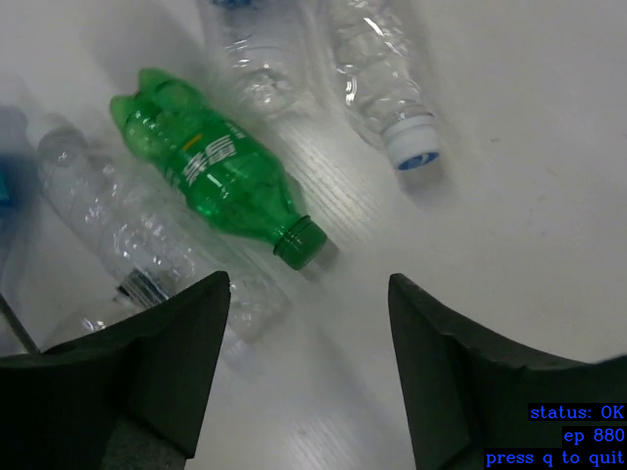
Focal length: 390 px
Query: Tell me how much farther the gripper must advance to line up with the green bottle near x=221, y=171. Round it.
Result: around 9 centimeters
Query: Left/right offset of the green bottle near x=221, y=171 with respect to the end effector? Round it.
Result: 5 centimeters to the left
